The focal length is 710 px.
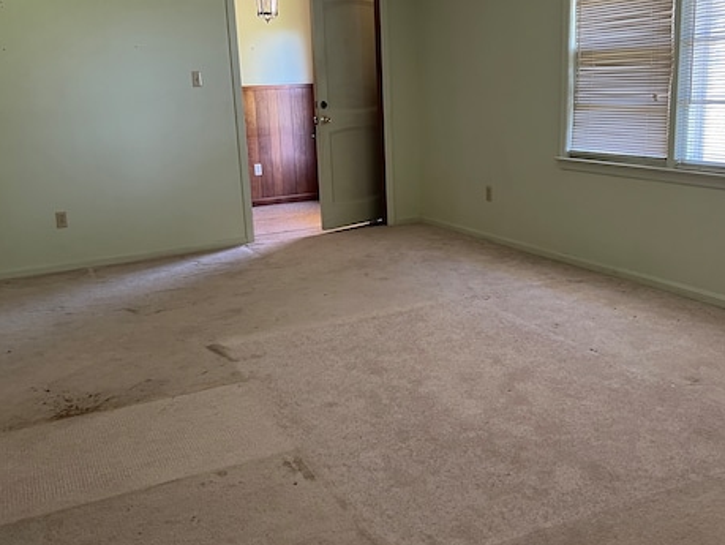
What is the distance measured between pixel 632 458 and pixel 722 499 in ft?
1.01

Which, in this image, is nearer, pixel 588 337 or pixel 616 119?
pixel 588 337

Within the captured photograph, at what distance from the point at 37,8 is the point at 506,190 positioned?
356 centimetres

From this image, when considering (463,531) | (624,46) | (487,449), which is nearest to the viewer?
(463,531)

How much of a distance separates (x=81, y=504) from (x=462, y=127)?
4.31 metres

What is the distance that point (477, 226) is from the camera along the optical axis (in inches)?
226

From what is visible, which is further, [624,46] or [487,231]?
[487,231]

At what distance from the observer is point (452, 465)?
241cm

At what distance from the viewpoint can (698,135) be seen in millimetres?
3841

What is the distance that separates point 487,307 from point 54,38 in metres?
3.50

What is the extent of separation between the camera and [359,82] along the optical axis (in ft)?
20.3

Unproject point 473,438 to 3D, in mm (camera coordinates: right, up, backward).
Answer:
(396, -592, -2572)

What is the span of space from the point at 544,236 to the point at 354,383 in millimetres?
2501

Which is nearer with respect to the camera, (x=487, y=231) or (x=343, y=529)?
(x=343, y=529)

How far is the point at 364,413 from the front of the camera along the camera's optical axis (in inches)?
110

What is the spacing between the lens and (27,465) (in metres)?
2.53

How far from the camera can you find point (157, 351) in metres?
3.55

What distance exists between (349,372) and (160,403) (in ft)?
2.66

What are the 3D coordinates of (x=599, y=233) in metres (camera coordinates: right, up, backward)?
(1.53, 0.26, -4.57)

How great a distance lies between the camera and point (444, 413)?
2.77m

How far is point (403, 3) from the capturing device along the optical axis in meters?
6.04

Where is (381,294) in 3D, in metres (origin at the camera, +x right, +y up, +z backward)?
(0.12, -0.13, -4.32)

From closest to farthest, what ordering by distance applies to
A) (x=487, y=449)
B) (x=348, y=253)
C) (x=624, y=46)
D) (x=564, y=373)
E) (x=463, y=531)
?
(x=463, y=531), (x=487, y=449), (x=564, y=373), (x=624, y=46), (x=348, y=253)
